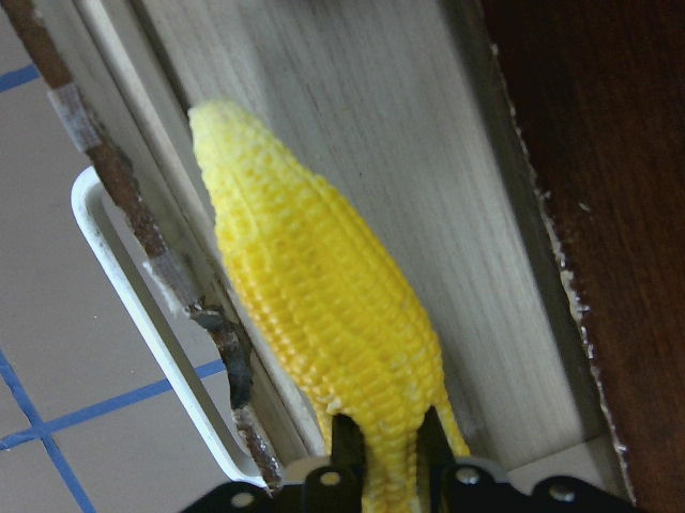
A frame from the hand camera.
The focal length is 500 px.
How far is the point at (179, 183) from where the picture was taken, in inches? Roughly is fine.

8 in

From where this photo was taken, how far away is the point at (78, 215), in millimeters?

204 mm

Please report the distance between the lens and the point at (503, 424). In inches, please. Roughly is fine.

11 in

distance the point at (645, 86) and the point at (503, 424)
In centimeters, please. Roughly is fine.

20 cm

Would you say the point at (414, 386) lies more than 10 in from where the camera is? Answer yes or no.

no

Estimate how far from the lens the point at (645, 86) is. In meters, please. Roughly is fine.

0.15 m

